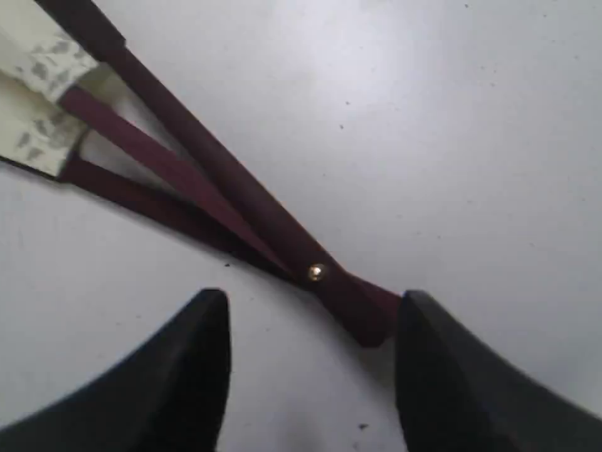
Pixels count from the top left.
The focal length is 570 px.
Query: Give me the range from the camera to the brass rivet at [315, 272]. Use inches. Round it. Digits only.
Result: 7
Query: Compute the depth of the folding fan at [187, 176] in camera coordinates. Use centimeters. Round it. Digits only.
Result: 20
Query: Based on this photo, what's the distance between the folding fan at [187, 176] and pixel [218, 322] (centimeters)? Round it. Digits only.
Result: 10
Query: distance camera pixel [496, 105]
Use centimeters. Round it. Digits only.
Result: 18
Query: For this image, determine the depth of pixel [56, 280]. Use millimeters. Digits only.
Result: 220
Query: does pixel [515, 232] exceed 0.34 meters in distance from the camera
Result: No.
